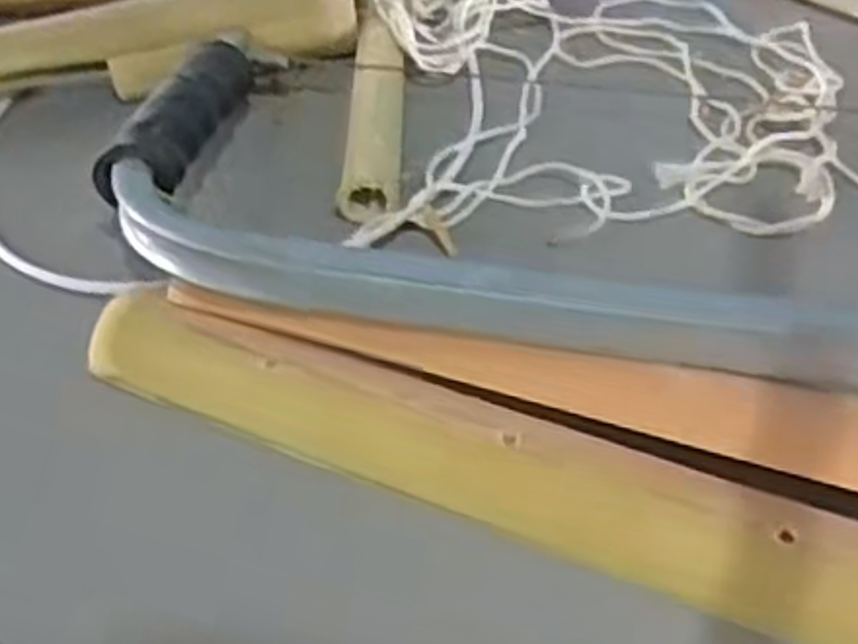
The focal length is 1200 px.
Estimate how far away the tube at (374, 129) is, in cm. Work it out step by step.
Endpoints: (382, 20), (354, 223)
Physical size: about 7.5 cm
Size in the image = sqrt((382 - 354)^2 + (223 - 20)^2) = 205 px
Distance = focal length * physical size / size in the image = 1200 * 7.5 / 205 = 43.9 cm
